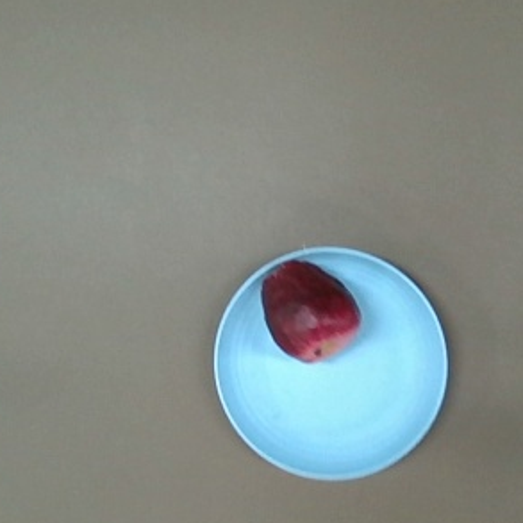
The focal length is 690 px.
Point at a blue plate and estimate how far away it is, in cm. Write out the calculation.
Position in the image: (343, 397)
Opposite edges: (213, 365), (448, 365)
Span in pixels = 448 − 213 = 235 px
Physical span ≈ 20.1 cm
Distance from the camera = focal length × physical span ÷ span in pixels = 690 × 20.1 ÷ 235 = 59.0 cm
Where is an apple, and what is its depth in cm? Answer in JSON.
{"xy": [313, 311], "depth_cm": 52.5}
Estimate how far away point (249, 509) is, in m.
0.627
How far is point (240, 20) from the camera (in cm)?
58.7
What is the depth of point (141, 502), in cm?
63.6
